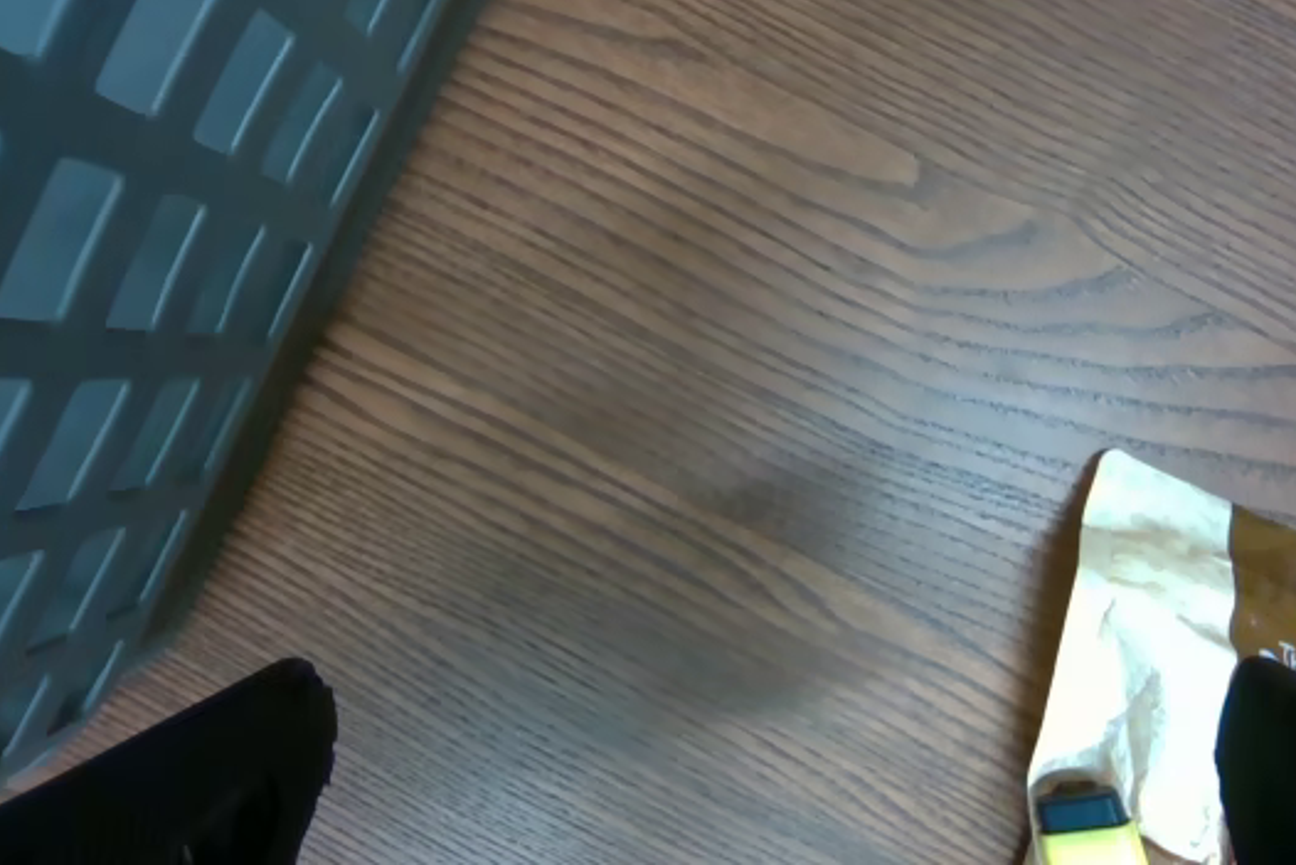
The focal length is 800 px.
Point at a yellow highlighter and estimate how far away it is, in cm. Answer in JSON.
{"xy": [1087, 826], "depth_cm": 20.9}
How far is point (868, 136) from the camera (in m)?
0.24
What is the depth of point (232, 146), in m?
0.15
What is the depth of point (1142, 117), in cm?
24.0
